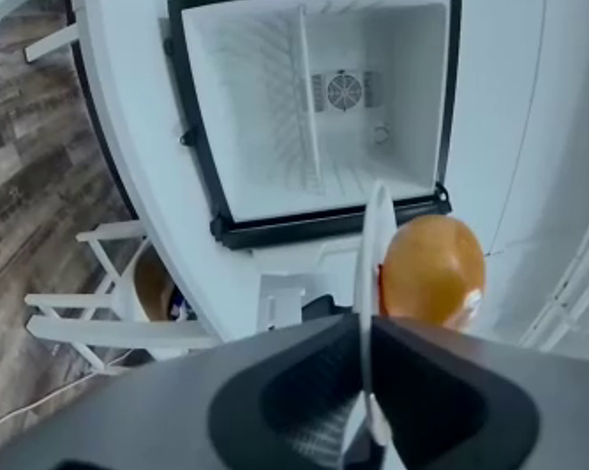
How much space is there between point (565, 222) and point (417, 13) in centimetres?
215.0

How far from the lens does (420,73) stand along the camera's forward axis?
16.32 inches

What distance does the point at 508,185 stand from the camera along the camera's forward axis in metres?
1.217

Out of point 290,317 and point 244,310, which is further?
point 290,317

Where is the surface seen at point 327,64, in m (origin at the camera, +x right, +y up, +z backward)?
(0.057, 0.383, -0.522)

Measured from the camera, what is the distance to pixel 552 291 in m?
1.584

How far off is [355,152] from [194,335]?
0.594 m

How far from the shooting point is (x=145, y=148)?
33.5 centimetres

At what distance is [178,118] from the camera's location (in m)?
0.422

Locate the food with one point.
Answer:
[432, 271]

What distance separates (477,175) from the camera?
118.4 cm

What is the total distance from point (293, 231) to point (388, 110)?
38.5 cm

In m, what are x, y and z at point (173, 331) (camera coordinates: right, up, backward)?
(-0.292, -0.233, -0.643)

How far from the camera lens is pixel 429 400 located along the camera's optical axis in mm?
74

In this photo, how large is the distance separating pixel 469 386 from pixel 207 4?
0.476 metres

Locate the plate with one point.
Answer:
[376,236]

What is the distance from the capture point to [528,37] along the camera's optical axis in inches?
27.15

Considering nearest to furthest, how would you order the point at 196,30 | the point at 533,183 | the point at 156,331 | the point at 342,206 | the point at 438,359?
the point at 438,359
the point at 196,30
the point at 342,206
the point at 156,331
the point at 533,183

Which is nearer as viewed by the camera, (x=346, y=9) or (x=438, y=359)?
(x=438, y=359)
